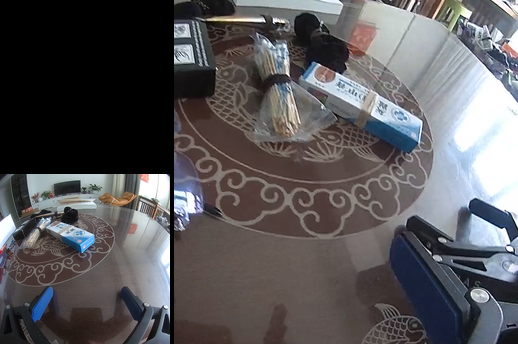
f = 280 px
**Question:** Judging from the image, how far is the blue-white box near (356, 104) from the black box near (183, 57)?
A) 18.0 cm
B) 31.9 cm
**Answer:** A

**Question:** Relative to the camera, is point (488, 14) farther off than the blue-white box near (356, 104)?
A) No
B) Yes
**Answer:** B

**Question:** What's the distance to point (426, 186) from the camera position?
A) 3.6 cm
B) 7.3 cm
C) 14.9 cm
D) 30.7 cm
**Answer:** D

